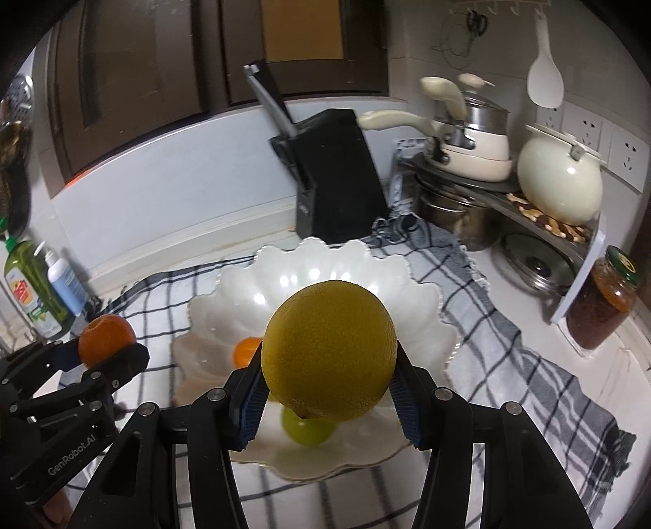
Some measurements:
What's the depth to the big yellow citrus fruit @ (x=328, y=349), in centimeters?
Close to 8.0 cm.
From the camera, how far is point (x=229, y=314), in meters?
0.295 m, roughly.
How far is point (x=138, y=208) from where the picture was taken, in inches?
I'd estimate 14.1 in.
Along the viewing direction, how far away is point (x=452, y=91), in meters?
Roughly 0.209 m from the viewpoint.
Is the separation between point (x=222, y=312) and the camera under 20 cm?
no
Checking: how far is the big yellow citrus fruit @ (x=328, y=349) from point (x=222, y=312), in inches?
They're about 9.8 in apart.
